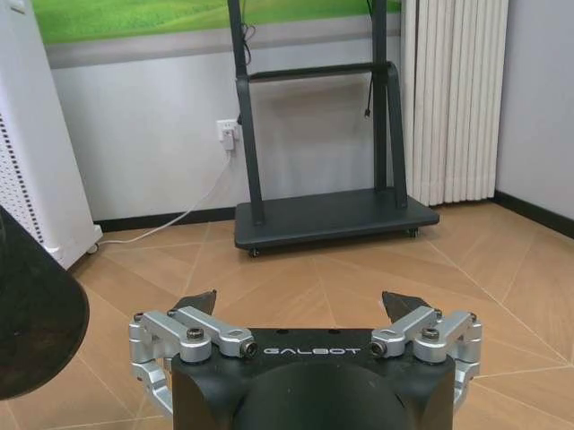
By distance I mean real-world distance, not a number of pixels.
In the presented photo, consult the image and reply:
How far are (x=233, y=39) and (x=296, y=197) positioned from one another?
66.1 cm

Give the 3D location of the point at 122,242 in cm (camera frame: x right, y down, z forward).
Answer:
(-66.5, 10.2, 145.0)

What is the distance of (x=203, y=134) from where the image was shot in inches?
58.02

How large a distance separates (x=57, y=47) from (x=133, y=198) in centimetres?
63.8

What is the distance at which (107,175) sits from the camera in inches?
59.24

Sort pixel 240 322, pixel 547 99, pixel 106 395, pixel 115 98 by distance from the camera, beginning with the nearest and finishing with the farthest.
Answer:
pixel 106 395 → pixel 240 322 → pixel 547 99 → pixel 115 98

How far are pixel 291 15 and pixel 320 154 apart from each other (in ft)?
1.82

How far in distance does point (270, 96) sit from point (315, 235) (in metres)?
0.65

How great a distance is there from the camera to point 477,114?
1.36m

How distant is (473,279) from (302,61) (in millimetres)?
1017

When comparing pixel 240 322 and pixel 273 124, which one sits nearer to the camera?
pixel 240 322

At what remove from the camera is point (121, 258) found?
1293 millimetres

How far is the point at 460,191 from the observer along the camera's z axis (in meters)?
1.45

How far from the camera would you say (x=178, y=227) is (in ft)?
5.11

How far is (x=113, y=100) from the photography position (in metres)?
1.41

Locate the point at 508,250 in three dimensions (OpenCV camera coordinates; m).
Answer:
(0.712, 0.103, 1.095)

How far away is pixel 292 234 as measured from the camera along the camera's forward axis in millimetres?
1159

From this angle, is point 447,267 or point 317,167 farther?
point 317,167

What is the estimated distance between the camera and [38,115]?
1.04 meters

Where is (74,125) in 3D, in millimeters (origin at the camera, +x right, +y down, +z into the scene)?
(-853, -378, 1429)

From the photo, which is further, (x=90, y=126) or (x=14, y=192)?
(x=90, y=126)

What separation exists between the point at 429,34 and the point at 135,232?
1.41m

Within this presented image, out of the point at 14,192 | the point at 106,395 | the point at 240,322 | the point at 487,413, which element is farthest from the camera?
the point at 14,192
